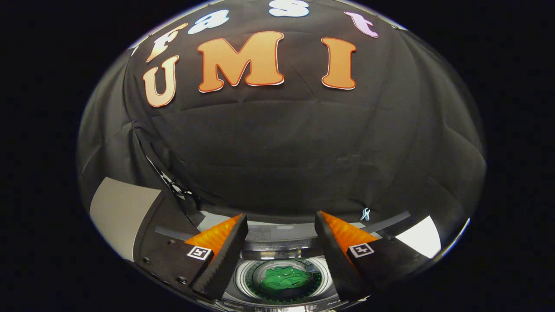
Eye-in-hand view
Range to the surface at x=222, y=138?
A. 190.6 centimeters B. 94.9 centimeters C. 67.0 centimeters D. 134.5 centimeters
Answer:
C.
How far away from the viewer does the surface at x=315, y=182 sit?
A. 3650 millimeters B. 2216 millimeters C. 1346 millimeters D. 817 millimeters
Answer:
D.
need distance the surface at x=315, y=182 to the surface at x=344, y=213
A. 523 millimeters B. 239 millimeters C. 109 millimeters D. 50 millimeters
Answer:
A.
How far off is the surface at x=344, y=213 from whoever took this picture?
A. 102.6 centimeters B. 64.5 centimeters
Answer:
A.
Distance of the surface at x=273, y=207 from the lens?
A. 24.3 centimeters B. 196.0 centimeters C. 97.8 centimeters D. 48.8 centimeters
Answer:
C.
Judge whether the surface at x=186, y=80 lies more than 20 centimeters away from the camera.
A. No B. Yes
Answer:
B.
